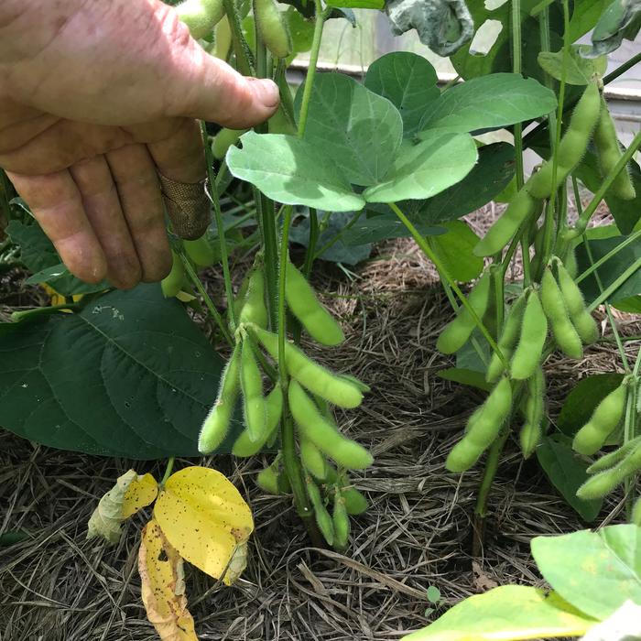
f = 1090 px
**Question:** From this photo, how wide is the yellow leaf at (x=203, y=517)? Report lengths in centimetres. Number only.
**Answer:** 4.7

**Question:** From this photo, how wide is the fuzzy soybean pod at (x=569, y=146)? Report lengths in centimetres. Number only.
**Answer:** 1.4

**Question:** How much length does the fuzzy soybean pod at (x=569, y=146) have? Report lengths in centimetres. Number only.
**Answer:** 6.5

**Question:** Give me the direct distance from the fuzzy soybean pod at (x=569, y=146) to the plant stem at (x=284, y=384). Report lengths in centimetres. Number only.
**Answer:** 19.1

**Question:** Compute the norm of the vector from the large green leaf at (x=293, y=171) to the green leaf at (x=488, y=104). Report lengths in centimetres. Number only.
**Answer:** 12.2

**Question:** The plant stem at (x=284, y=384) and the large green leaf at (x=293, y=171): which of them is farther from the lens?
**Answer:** plant stem

